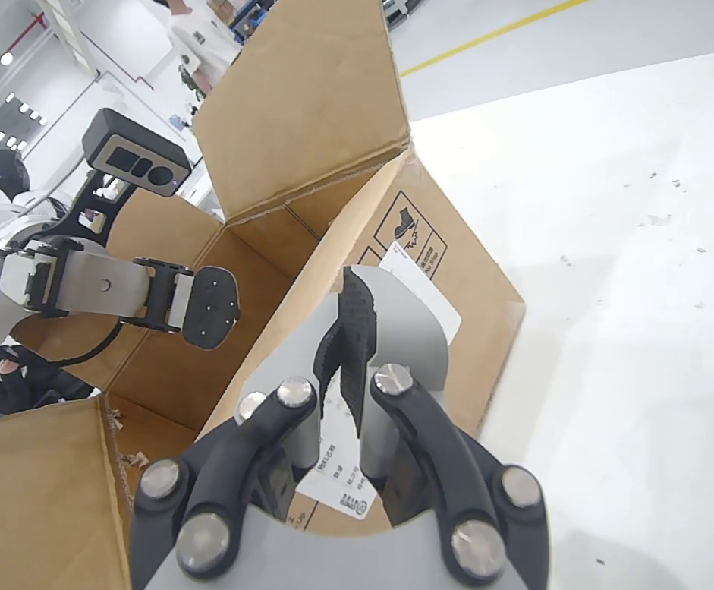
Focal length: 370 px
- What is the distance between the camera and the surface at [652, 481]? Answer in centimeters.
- 17.5 centimeters from the camera.
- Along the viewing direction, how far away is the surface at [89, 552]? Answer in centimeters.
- I'd say 15.2 centimeters.
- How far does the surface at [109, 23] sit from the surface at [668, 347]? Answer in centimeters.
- About 785.2 centimeters, straight-line.
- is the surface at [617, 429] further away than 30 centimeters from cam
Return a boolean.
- False
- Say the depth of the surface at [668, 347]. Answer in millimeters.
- 204 millimeters.
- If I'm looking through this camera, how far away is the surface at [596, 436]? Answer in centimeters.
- The camera is 20.3 centimeters from the surface at [596, 436].
